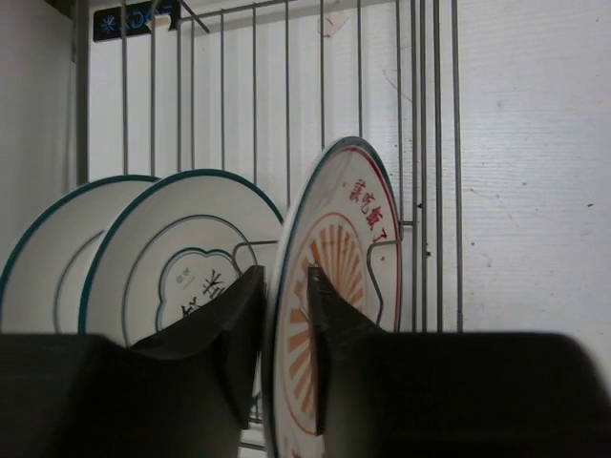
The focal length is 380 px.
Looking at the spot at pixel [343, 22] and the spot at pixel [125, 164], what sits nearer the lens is the spot at pixel [343, 22].
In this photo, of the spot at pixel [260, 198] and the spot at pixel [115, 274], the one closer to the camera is the spot at pixel [115, 274].
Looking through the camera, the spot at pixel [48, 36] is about 432 mm away.
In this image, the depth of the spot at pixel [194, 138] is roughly 362 mm.
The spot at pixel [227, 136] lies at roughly 351 mm from the camera.
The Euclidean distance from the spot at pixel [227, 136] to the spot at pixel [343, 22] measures 142 mm.
